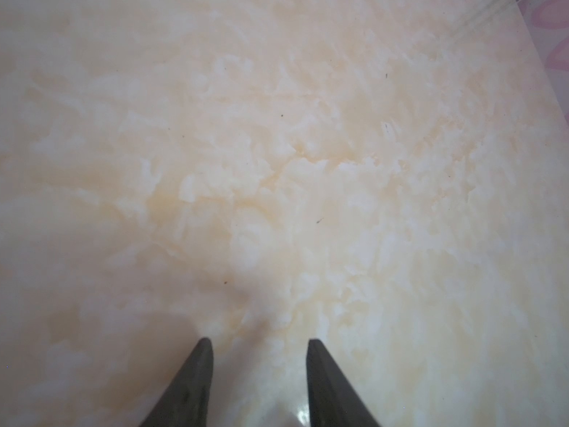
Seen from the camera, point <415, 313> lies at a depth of 16.1 cm.
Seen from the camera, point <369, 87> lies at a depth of 18.6 cm.
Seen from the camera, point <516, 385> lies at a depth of 19.7 cm.
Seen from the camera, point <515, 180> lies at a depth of 27.3 cm.
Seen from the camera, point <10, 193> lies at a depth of 6.8 cm.
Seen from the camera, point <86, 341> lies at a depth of 7.2 cm.
